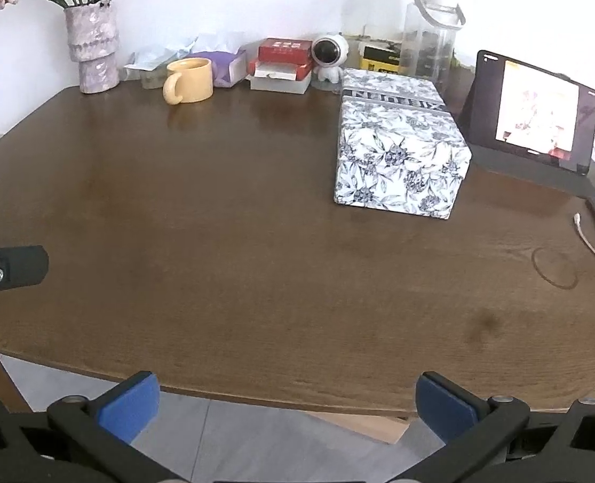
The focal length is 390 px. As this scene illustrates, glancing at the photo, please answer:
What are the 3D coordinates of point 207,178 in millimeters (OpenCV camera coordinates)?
(-127, -91, 550)

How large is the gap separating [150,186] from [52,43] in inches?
29.21

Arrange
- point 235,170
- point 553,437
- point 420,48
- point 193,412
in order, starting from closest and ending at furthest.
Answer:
point 553,437, point 235,170, point 420,48, point 193,412

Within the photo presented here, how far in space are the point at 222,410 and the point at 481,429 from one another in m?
1.009

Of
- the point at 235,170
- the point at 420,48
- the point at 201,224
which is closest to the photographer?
the point at 201,224

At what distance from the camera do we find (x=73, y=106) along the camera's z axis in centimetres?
79.4

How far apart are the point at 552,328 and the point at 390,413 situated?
22.8cm

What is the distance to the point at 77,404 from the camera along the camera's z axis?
0.077m

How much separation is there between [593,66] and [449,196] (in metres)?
0.749

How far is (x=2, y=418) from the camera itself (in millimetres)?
60

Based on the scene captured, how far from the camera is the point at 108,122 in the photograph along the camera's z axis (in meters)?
0.707

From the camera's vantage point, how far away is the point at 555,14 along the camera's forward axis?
0.694 m

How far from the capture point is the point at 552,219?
537mm

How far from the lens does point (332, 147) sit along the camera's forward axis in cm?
63.5

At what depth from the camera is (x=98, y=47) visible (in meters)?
0.773

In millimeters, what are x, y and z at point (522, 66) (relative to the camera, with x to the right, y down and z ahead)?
(436, -351, 635)

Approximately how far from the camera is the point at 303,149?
2.047 feet

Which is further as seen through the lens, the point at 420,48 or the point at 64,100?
the point at 64,100

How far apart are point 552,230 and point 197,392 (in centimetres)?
53.4

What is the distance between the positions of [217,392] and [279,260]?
16.5 cm

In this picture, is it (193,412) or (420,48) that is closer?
(420,48)

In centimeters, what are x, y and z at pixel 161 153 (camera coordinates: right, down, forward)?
(-21.7, -14.4, 60.5)
